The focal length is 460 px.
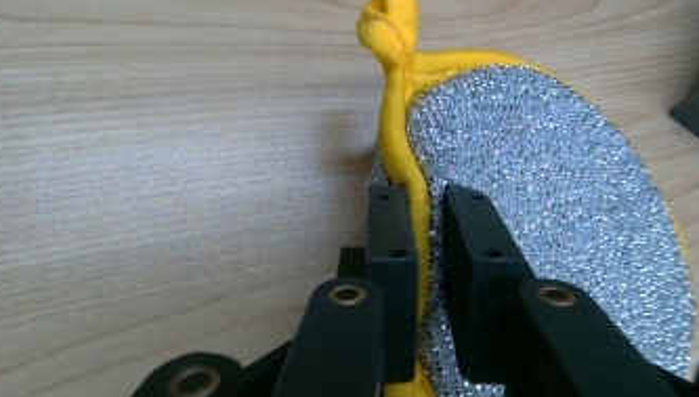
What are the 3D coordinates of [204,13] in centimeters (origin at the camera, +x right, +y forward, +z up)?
(-4.8, 15.4, 6.1)

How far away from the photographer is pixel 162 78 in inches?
5.64

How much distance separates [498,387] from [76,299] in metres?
0.10

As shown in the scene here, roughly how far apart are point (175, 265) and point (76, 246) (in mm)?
25

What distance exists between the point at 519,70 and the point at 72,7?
13.7cm

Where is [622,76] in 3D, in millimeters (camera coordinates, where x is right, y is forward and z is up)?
(118, 188, 53)

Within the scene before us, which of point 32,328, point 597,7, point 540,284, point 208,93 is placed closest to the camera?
point 540,284

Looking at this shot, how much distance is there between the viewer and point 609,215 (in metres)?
0.12

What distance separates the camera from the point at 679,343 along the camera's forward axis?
10.3 centimetres

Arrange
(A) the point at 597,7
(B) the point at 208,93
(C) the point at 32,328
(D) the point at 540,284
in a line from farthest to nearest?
1. (A) the point at 597,7
2. (B) the point at 208,93
3. (C) the point at 32,328
4. (D) the point at 540,284

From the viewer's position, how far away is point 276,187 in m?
0.14

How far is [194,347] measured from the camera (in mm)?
122

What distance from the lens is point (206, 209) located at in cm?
13.3

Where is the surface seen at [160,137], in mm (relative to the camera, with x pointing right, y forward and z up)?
(-55, 137, 18)

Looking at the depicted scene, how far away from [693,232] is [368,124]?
0.446 feet

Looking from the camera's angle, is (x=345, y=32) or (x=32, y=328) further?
(x=345, y=32)

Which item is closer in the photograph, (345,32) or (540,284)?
(540,284)

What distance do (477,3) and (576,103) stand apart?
0.07 meters

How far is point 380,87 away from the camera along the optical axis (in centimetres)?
16.0

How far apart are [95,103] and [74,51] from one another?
0.061 feet

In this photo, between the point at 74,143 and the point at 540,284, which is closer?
the point at 540,284

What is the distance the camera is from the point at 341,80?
157mm

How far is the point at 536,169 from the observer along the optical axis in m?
0.12
